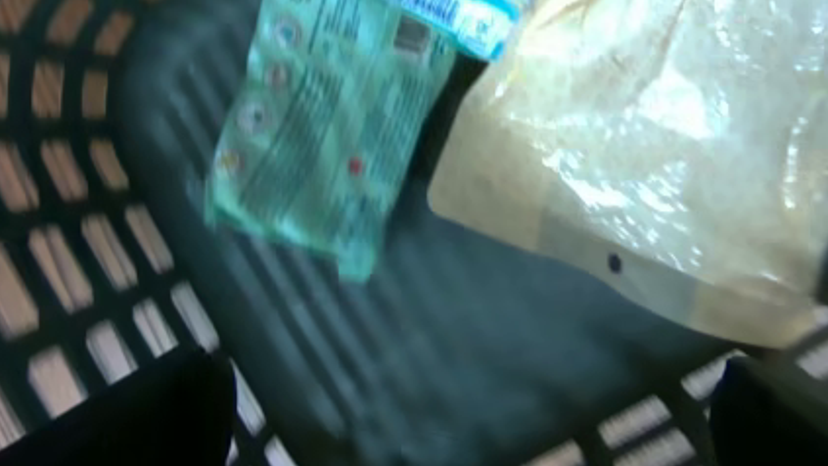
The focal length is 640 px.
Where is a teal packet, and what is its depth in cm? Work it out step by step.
Pixel: (349, 65)
Opposite edges: (246, 71), (416, 136)
Apparent size = sqrt((416 - 246)^2 + (136 - 71)^2) = 182 px
Physical size ≈ 7.2 cm
Distance from the camera = focal length * physical size / apparent size = 640 * 7.2 / 182 = 25.3 cm
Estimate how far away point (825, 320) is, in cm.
23.3
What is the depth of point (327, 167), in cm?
23.7
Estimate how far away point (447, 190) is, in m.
0.23
